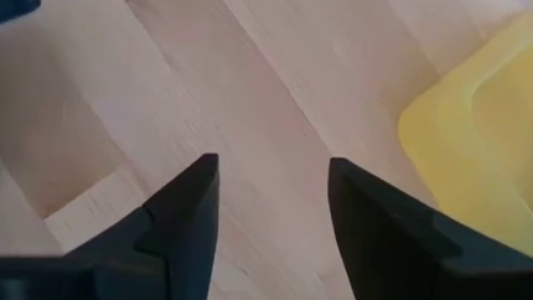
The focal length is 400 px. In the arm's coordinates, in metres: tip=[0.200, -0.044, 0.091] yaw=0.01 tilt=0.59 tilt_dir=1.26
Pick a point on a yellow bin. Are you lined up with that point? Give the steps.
Yellow bin: pixel (519, 129)
Going straight down, the gripper lands at: (216, 176)
Error right in the image ≈ 0.203 m
Error up in the image ≈ 0.030 m
Image right, in the arm's axes = (cos(yaw), sin(yaw)) = (cos(0.01), sin(0.01)) = (1.000, 0.010)
Image up, in the arm's axes = (-sin(yaw), cos(yaw)) = (-0.010, 1.000)
Move = error right × image right + error up × image up = 0.203 × (1.000, 0.010) + 0.030 × (-0.010, 1.000) = (0.203, 0.032) m
New position = tip + move = (0.200, -0.044) + (0.203, 0.032) = (0.403, -0.012) m
Length of the move = √(0.203² + 0.032²) = 0.206 m
Lined up (within 0.02 m)? 0.206 ≥ 0.02, so no
